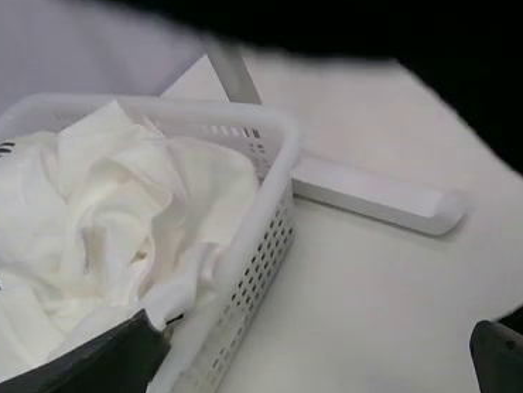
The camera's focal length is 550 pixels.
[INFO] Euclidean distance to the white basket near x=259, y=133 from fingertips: 11.7 inches
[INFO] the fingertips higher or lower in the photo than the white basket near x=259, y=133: lower
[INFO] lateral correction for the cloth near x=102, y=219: left
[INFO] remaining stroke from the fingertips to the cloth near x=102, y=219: 6.6 inches
